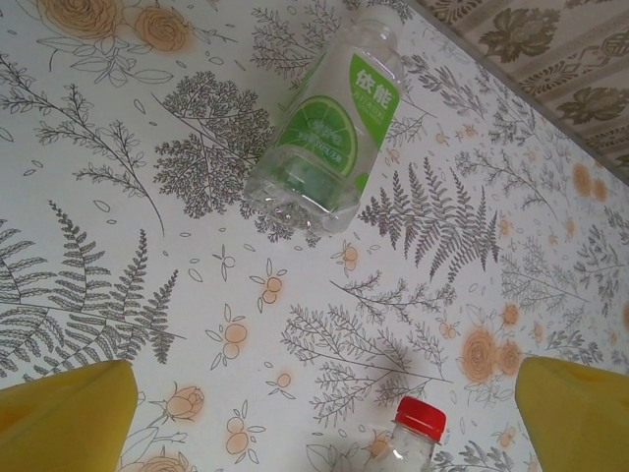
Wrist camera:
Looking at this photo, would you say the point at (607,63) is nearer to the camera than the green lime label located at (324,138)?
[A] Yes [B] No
[B] No
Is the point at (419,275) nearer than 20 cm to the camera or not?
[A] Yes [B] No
[B] No
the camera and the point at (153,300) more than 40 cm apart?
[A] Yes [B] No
[B] No
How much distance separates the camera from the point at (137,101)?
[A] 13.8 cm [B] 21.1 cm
[B] 21.1 cm
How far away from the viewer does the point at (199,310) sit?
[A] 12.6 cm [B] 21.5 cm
[B] 21.5 cm
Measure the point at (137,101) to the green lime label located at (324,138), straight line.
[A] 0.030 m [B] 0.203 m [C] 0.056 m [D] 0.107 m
[D] 0.107 m
